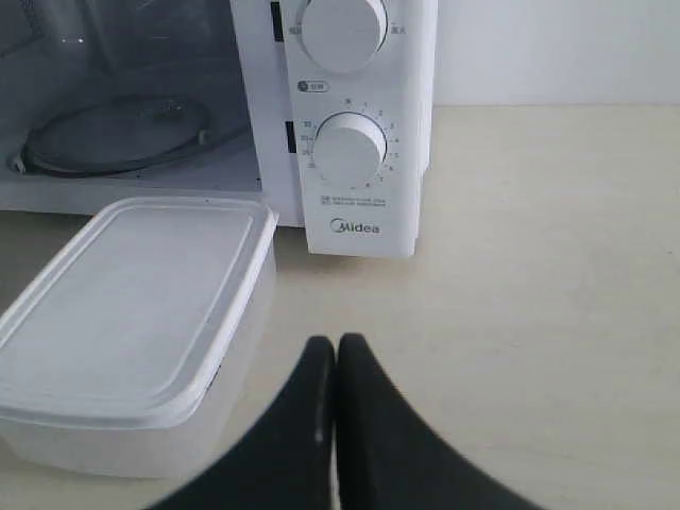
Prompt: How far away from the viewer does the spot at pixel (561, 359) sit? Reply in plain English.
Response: The z-distance from the camera to the spot at pixel (561, 359) is 0.329 metres.

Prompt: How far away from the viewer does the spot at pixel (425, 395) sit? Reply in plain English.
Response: The z-distance from the camera to the spot at pixel (425, 395) is 0.313 metres.

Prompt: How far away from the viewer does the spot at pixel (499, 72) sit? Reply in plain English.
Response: The z-distance from the camera to the spot at pixel (499, 72) is 0.623 metres.

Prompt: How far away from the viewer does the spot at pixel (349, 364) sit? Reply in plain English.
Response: The z-distance from the camera to the spot at pixel (349, 364) is 0.099 metres.

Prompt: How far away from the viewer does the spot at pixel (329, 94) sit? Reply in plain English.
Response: The z-distance from the camera to the spot at pixel (329, 94) is 0.317 metres.

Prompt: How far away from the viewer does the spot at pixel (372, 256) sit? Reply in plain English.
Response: The z-distance from the camera to the spot at pixel (372, 256) is 0.390 metres.

